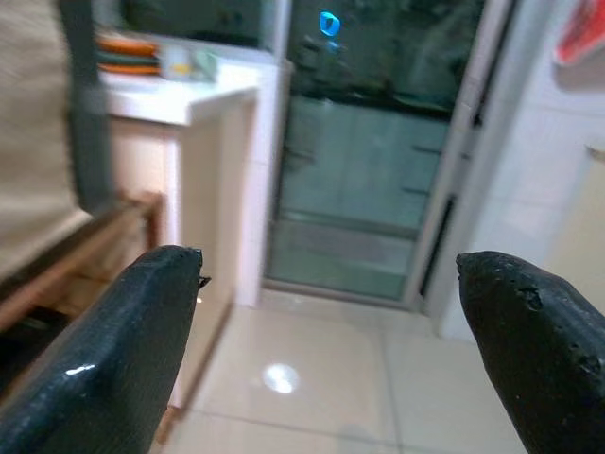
The range from the camera to the spot at (139, 77) is 33.2 inches.
From where the picture was taken, the spot at (23, 168) is about 14.8 inches away.
Along the camera's viewing axis, the spot at (543, 341) is 2.7 inches out.
Measured from the camera, the closer of the spot at (543, 66) and the spot at (181, 276) is the spot at (181, 276).
The spot at (576, 117) appears at a camera distance of 36.4 inches.
As the crow flies, the spot at (543, 66) to the spot at (23, 168) is 41.3 inches.
The spot at (131, 187) is at a depth of 27.1 inches.
